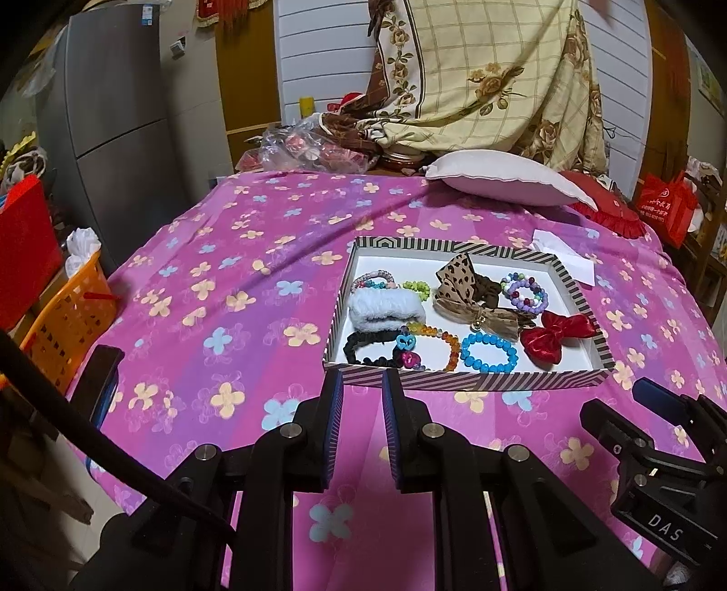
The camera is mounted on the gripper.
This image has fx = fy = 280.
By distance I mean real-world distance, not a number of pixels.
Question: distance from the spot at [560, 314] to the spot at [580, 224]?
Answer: 0.397 metres

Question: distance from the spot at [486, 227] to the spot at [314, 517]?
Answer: 0.548 metres

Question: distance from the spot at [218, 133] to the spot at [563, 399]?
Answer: 1.697 metres

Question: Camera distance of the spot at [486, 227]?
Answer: 0.508 metres

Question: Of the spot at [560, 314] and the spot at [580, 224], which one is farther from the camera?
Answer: the spot at [580, 224]

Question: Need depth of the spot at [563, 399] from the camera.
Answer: 0.237 metres

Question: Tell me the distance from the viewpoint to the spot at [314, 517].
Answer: 0.176 metres

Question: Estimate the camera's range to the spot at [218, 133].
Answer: 1.146 metres

